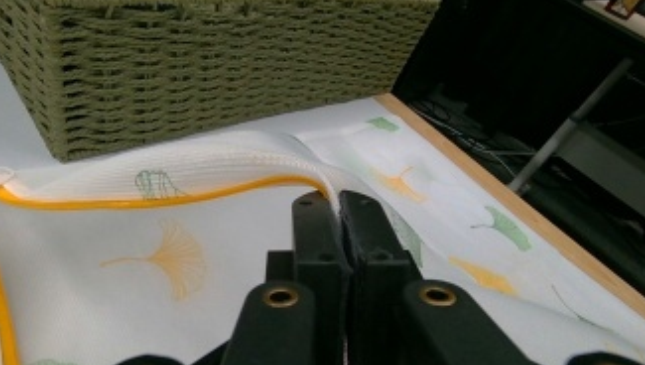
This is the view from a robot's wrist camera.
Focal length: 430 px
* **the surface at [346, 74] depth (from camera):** 17 in.
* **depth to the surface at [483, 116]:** 79 in.
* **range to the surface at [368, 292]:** 3 in.
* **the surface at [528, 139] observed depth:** 74 in.
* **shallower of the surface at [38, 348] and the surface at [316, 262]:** The surface at [316, 262].
